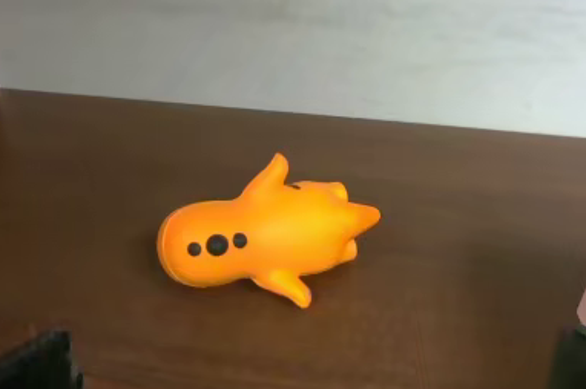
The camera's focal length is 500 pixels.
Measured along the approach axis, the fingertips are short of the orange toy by 20.3 cm.
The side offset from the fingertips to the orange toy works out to 3.1 cm left.
